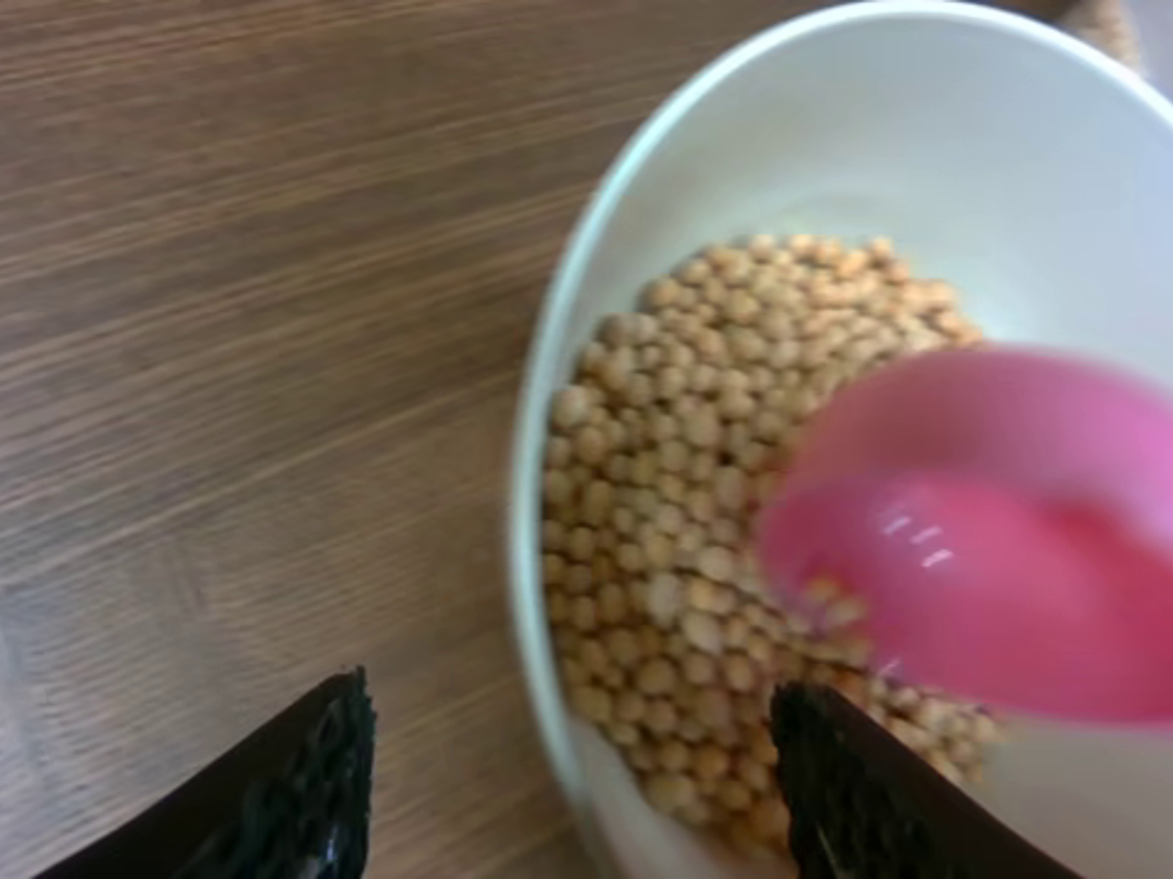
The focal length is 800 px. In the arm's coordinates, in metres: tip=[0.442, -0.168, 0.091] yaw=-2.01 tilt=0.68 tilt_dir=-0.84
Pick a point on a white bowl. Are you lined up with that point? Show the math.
White bowl: pixel (924, 123)
Where the gripper would land if lowered vertically: (459, 645)
Offset right in the picture ≈ 0.072 m
Offset up in the picture ≈ 0.102 m
Picture right, in the arm's axes = (cos(yaw), sin(yaw)) = (cos(-2.01), sin(-2.01)) = (-0.425, -0.905)
Picture up, in the arm's axes = (-sin(yaw), cos(yaw)) = (0.905, -0.425)
Move = offset right × picture right + offset up × picture up = 0.072 × (-0.425, -0.905) + 0.102 × (0.905, -0.425) = (0.062, -0.109) m
New position = tip + move = (0.442, -0.168) + (0.062, -0.109) = (0.504, -0.277) m
Distance to move = √(0.062² + (-0.109)²) = 0.125 m
Lined up (within 0.02 m)? 0.125 ≥ 0.02, so no
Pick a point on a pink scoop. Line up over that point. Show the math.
Pink scoop: pixel (1017, 501)
Where the gripper would land if lowered vertically: (459, 645)
Offset right in the picture ≈ 0.064 m
Offset up in the picture ≈ 0.028 m
Picture right, in the arm's axes = (cos(yaw), sin(yaw)) = (cos(-2.01), sin(-2.01)) = (-0.425, -0.905)
Picture up, in the arm's axes = (-sin(yaw), cos(yaw)) = (0.905, -0.425)
Move = offset right × picture right + offset up × picture up = 0.064 × (-0.425, -0.905) + 0.028 × (0.905, -0.425) = (-0.002, -0.070) m
New position = tip + move = (0.442, -0.168) + (-0.002, -0.070) = (0.440, -0.238) m
Distance to move = √((-0.002)² + (-0.070)²) = 0.070 m
Already lined up (within 0.02 m)? 0.070 ≥ 0.02, so no
